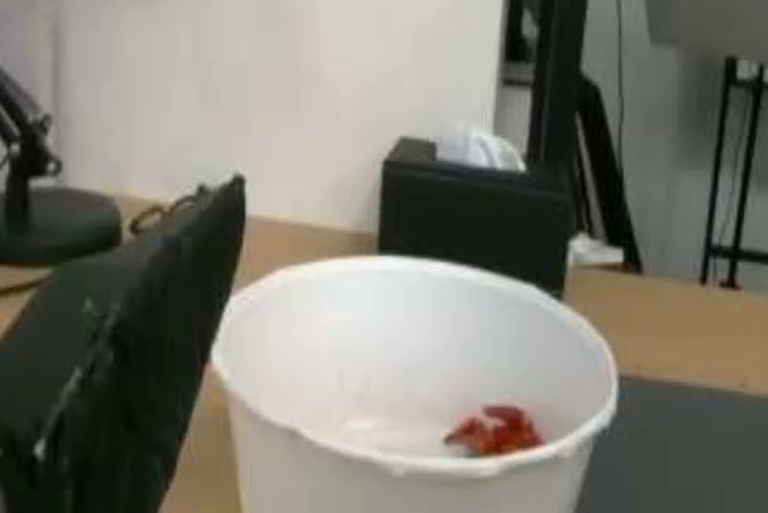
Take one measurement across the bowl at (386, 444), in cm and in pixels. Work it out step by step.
Real size ≈ 18.6 cm
Opposite edges: (228, 391), (575, 507)
Size in the image = √((575 − 228)² + (507 − 391)²) = 366 px
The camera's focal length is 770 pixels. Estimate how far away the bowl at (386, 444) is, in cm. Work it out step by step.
Depth = focal length × real size / size in the image = 770 × 18.6 / 366 = 39.1 cm
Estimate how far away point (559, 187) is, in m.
0.813
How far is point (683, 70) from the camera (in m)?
2.863
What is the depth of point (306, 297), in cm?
51.7
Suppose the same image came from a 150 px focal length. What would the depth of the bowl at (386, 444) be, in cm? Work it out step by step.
Depth = focal length × real size / size in the image = 150 × 18.6 / 366 = 7.6 cm
